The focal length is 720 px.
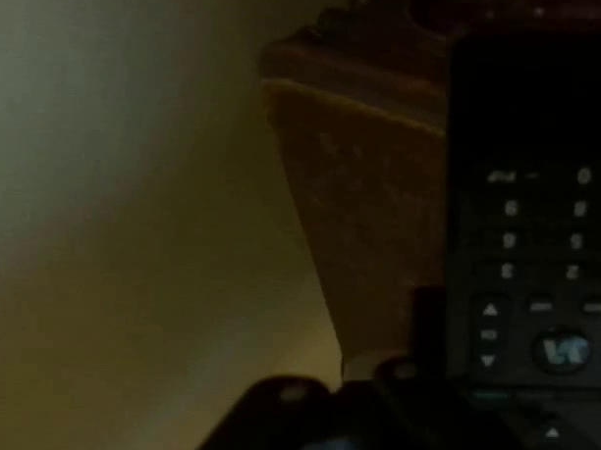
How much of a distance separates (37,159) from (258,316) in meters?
0.27

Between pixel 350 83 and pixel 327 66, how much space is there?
1.0cm

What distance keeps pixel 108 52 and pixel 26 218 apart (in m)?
0.10

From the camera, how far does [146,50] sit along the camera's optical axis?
45.2 centimetres

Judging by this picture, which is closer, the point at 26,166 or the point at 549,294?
the point at 549,294

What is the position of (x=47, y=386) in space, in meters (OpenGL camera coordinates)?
(-0.159, -0.105, -0.502)

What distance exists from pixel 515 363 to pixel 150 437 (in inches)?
19.42

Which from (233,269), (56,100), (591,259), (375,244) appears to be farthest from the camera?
(233,269)

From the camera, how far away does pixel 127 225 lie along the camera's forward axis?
49.4 cm

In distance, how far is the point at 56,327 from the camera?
488 mm

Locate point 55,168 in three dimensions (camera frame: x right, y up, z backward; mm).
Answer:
(-134, 32, -438)

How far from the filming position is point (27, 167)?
16.71 inches

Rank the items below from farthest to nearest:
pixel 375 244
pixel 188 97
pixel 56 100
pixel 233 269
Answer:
1. pixel 233 269
2. pixel 188 97
3. pixel 56 100
4. pixel 375 244

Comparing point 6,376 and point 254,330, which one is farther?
point 254,330

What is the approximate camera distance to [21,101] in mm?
406

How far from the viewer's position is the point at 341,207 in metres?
0.33

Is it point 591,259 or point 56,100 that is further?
point 56,100

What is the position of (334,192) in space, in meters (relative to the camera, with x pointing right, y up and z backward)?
(0.016, 0.014, -0.325)

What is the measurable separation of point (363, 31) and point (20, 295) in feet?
0.95

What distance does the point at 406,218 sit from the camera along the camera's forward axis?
0.29 m

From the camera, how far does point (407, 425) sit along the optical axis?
106 millimetres

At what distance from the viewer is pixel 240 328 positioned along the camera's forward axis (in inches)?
24.68

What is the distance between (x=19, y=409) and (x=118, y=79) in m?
0.22
